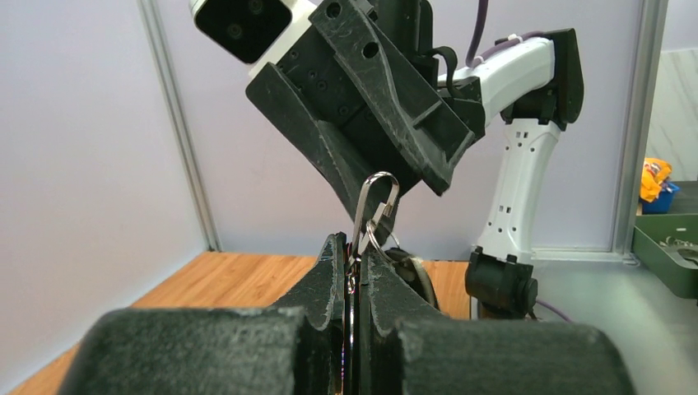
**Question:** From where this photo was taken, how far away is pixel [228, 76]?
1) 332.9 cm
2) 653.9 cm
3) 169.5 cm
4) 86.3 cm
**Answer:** 4) 86.3 cm

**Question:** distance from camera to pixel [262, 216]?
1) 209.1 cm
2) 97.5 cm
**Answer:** 2) 97.5 cm

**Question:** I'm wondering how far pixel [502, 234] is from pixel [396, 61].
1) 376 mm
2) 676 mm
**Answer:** 1) 376 mm

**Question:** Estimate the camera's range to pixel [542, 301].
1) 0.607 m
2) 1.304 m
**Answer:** 1) 0.607 m

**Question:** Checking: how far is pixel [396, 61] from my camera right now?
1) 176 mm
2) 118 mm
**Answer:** 1) 176 mm

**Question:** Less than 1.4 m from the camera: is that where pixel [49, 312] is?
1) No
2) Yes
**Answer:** 2) Yes

